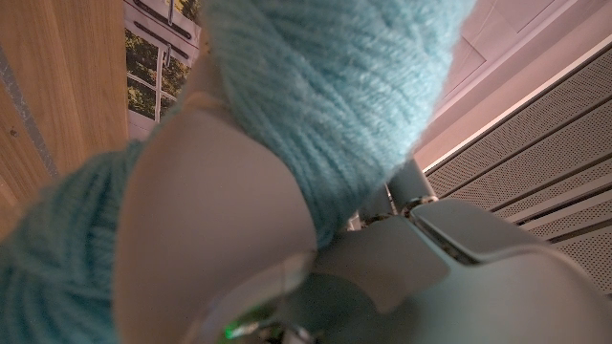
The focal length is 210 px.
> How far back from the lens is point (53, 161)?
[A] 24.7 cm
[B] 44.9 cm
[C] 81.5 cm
B
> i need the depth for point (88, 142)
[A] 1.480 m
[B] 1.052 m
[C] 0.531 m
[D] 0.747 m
C
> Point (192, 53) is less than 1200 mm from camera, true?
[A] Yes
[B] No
A
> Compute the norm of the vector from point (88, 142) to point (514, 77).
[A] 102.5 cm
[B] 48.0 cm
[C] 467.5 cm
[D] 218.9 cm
A
